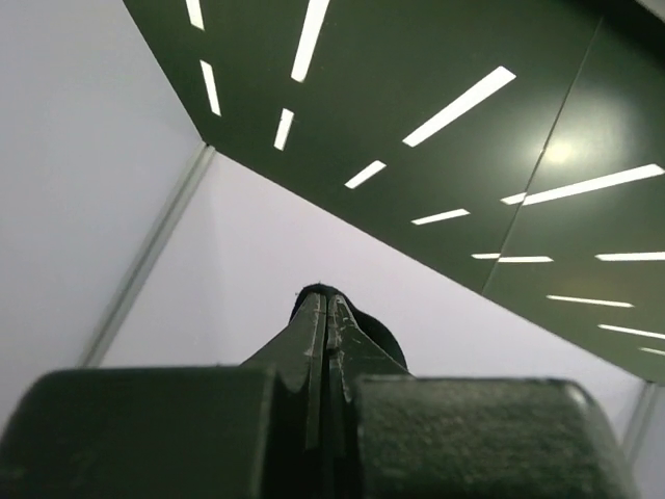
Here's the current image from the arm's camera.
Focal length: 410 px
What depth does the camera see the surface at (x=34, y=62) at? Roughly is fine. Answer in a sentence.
The surface at (x=34, y=62) lies at roughly 32 cm from the camera.
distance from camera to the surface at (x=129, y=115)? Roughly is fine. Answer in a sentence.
The distance between the lens and the surface at (x=129, y=115) is 49 cm.
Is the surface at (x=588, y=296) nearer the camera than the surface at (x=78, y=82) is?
no
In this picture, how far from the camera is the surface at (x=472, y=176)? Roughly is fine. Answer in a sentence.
The distance between the camera and the surface at (x=472, y=176) comes out to 86 cm.
